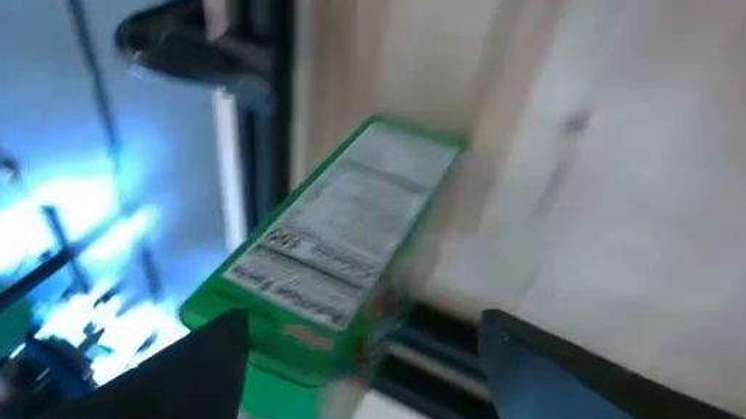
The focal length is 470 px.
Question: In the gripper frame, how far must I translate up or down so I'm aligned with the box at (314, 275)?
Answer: 4 mm up

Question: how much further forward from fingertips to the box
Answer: 26 mm

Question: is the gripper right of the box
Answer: yes

